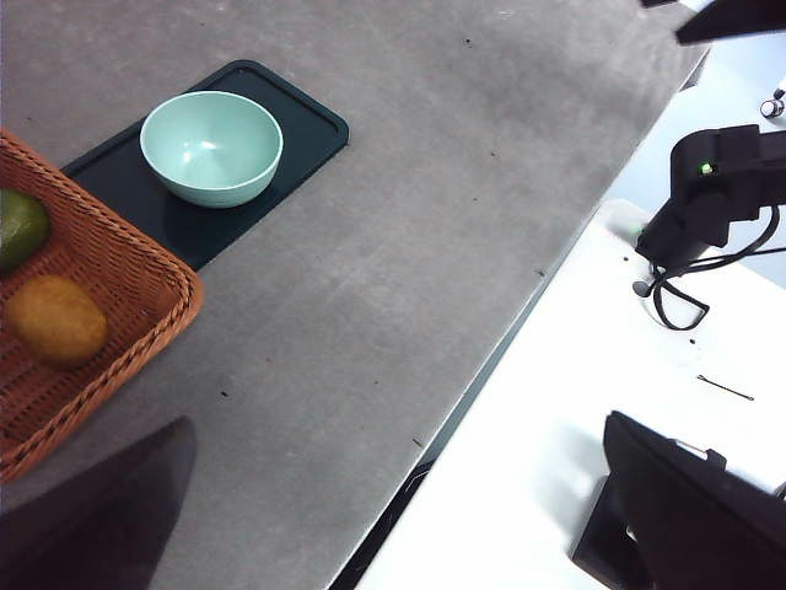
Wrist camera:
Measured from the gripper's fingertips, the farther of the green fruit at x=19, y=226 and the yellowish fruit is the green fruit.
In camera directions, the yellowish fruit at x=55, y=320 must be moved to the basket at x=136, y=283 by 32mm right, 27mm up and 52mm forward.
